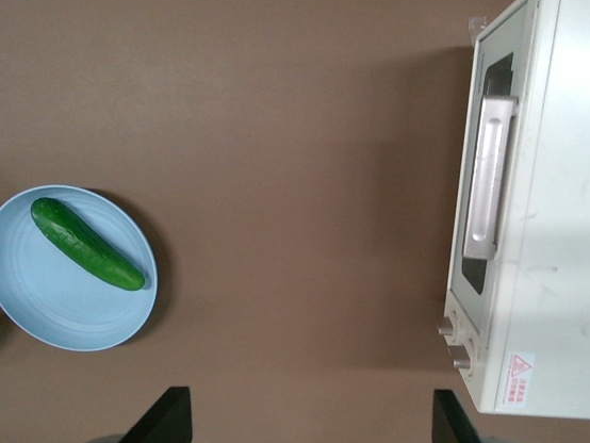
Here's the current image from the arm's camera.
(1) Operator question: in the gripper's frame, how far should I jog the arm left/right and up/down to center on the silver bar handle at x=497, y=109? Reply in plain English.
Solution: To center the silver bar handle at x=497, y=109 on the tool axis, the gripper moves 12.9 cm right and 14.1 cm up.
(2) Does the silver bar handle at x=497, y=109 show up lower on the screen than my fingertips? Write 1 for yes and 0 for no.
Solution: 0.
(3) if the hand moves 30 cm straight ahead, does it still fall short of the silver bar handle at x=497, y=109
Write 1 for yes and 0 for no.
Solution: 0
